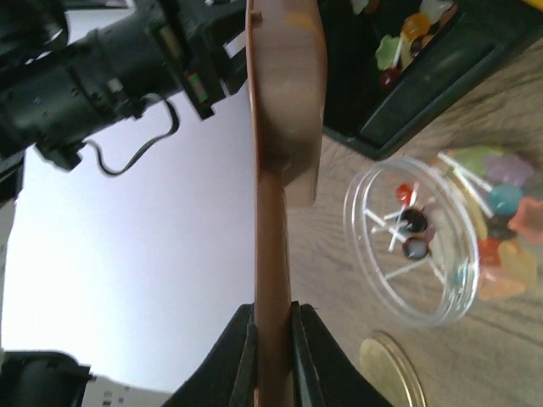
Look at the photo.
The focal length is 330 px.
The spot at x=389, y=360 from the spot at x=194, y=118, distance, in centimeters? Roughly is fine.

That's roughly 59 cm.

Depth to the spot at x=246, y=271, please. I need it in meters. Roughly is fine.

0.74 m from the camera.

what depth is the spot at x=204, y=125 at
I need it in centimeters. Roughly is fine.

71 cm.

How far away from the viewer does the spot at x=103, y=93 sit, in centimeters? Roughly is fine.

About 21 cm from the camera.

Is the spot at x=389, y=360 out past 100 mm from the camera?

yes

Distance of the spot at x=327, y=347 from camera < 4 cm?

no

